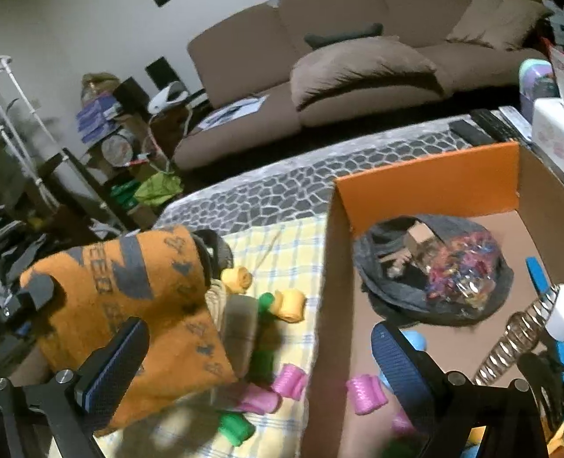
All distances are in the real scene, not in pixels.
Straight-line distance, the point at x=455, y=323 to the point at x=352, y=328: 4 inches.
In terms of distance to the camera, between the point at x=455, y=323 and the point at x=417, y=418 the larger belongs to the point at x=455, y=323.
The point at x=224, y=55 and the point at x=352, y=328 differ in depth, and the closer of them is the point at x=352, y=328.
Seen from the camera, the point at x=214, y=430 lies at a depth of 8 inches.
Comparing the point at x=389, y=182 with the point at x=151, y=117, the nearer to the camera is the point at x=389, y=182.
The 3D distance between the point at x=417, y=418 and the point at x=214, y=430 comes to 9 inches.
As the crow flies, the point at x=224, y=55 to the point at x=389, y=182 is 58 inches.
